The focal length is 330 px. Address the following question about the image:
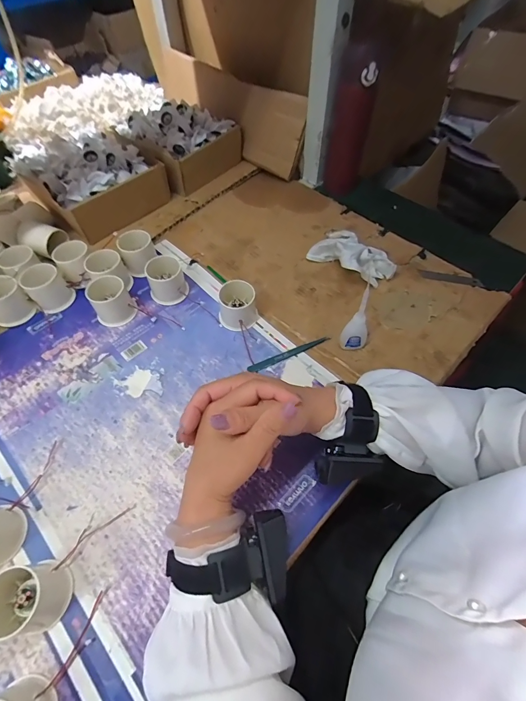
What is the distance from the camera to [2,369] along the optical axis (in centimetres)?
44.1

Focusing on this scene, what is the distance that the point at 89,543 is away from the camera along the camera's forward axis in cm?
34.5

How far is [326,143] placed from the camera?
632 mm

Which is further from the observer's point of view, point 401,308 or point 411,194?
point 411,194

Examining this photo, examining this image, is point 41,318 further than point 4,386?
Yes

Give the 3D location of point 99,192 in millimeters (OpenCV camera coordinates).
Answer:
(-262, -254, 534)

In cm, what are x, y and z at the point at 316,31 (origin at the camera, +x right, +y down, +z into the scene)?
(8.2, -48.6, 50.9)

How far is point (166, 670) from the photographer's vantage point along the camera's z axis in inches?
9.50

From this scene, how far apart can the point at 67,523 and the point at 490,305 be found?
631mm

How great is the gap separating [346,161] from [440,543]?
65.9 cm

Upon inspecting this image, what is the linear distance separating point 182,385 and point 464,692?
363 mm

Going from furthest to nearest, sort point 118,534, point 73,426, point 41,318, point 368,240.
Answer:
point 368,240, point 41,318, point 73,426, point 118,534

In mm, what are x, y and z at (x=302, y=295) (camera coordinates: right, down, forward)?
(63, -86, 525)

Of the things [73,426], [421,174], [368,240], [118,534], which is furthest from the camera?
[421,174]

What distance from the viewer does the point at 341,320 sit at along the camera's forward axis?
499 mm

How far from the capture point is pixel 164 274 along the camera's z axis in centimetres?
50.5

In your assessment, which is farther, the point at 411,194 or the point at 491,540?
the point at 411,194

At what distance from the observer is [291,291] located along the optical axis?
53.0 centimetres

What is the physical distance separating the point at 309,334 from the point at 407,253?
0.247 m

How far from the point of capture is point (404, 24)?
24.25 inches

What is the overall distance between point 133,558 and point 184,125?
0.687 m

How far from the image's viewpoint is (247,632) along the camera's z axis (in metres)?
0.258

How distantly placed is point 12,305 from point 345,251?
0.491 meters
